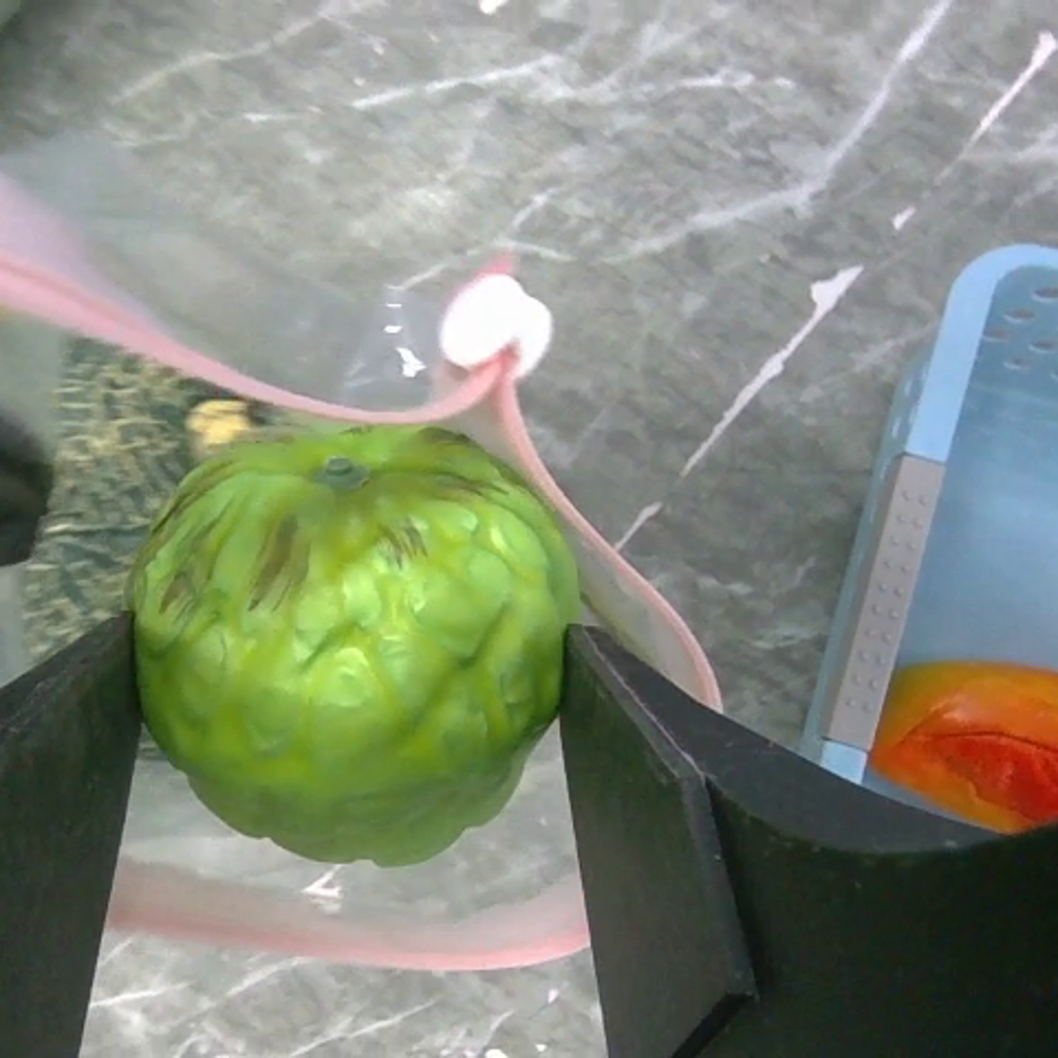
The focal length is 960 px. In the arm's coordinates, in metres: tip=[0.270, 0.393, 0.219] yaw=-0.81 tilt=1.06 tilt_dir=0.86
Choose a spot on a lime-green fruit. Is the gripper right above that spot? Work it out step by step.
Lime-green fruit: at (355, 578)
Spot straight below the gripper: (359, 644)
Error right in the image ≈ 0.004 m
Error up in the image ≈ 0.007 m
Image right, in the arm's axes = (cos(yaw), sin(yaw)) = (cos(-0.81), sin(-0.81)) = (0.689, -0.724)
Image up, in the arm's axes = (-sin(yaw), cos(yaw)) = (0.724, 0.689)
Move = error right · image right + error up · image up = 0.004 · (0.689, -0.724) + 0.007 · (0.724, 0.689) = (0.008, 0.002) m
Target = tip + move = (0.270, 0.393) + (0.008, 0.002) = (0.278, 0.395) m
Distance to move = √(0.008² + 0.002²) = 0.008 m
Lined up (within 0.02 m)? 0.008 < 0.02, so yes
